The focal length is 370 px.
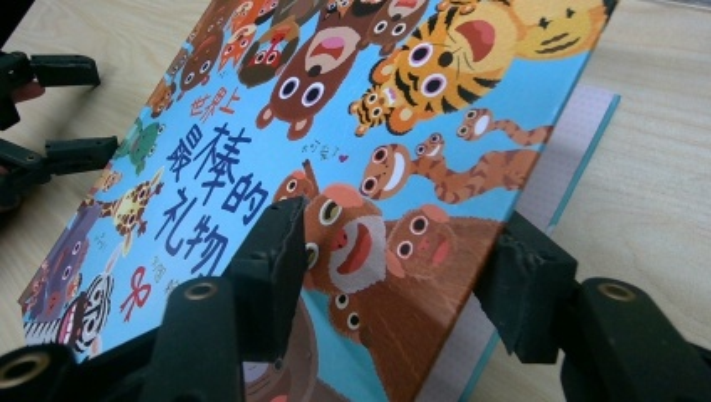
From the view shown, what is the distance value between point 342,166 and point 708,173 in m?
0.14

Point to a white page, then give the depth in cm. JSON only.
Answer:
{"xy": [572, 141], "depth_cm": 15.5}

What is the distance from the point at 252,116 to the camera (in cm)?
17.4

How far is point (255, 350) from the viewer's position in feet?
0.24

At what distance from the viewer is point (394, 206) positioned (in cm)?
9.3

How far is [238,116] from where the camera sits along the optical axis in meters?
0.18

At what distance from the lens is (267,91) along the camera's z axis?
0.570 feet

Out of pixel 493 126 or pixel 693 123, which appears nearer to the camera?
pixel 493 126

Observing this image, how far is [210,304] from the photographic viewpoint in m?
0.06

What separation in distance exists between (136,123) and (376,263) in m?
0.23

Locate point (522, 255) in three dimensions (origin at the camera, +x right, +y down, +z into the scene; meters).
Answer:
(0.033, 0.011, 0.071)

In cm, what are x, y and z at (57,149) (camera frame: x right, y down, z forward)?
(-19.0, -3.2, 23.1)

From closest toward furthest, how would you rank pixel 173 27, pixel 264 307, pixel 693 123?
pixel 264 307, pixel 693 123, pixel 173 27

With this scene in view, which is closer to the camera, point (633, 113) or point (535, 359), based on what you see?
point (535, 359)

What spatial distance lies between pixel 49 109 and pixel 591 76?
0.42m

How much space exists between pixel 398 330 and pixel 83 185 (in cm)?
29.0

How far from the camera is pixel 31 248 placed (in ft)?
0.89

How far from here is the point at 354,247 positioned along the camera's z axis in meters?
0.10
